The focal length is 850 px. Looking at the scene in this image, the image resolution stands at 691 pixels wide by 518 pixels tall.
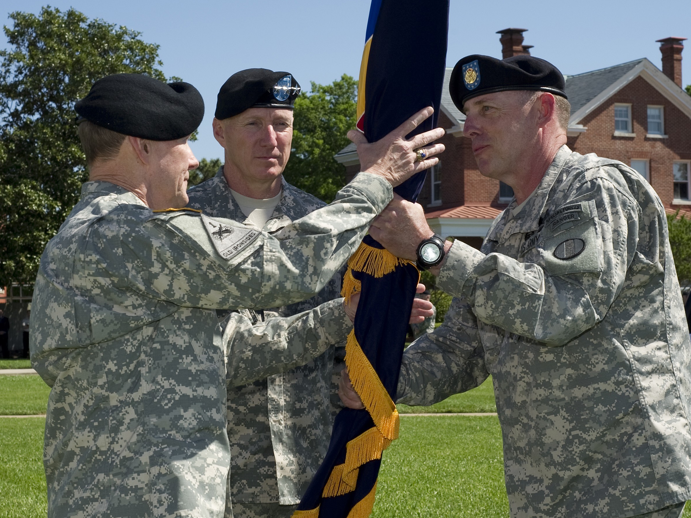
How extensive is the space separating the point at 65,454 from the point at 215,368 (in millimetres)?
546

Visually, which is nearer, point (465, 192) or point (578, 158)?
point (578, 158)

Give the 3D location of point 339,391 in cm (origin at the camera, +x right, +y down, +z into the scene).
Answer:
(-3, 59, 378)

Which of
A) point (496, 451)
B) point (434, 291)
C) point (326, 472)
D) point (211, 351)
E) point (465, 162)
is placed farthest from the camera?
point (465, 162)

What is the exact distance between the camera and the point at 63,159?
102 ft

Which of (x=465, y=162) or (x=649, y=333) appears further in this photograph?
(x=465, y=162)

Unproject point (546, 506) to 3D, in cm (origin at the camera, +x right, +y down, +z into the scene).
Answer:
(78, 96, 328)

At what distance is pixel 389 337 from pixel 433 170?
30325 mm

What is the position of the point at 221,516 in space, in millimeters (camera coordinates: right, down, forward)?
(-398, 826, 2721)

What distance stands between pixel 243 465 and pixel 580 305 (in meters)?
1.78

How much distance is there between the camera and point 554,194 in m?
3.43

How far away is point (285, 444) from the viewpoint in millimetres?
3893

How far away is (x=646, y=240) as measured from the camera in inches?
130

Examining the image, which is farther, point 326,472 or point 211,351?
point 326,472

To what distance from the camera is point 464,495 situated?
824 centimetres

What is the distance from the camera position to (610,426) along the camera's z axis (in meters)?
3.18

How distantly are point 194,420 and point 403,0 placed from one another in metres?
2.01

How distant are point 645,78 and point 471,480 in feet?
98.0

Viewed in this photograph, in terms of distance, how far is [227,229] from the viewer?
269 cm

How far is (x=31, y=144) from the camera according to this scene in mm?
31609

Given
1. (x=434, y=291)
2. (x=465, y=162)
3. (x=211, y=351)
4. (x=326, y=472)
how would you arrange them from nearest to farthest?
(x=211, y=351)
(x=326, y=472)
(x=434, y=291)
(x=465, y=162)

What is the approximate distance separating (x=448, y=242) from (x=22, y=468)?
7.76m

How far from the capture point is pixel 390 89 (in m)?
3.58
